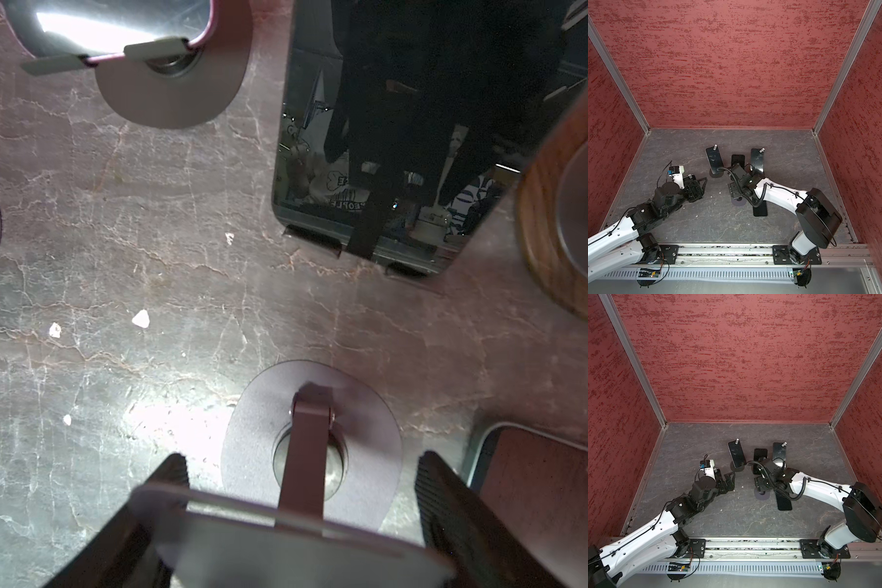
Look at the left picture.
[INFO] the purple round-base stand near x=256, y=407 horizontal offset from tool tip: left by 2 cm
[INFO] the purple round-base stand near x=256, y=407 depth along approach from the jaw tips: 6 cm
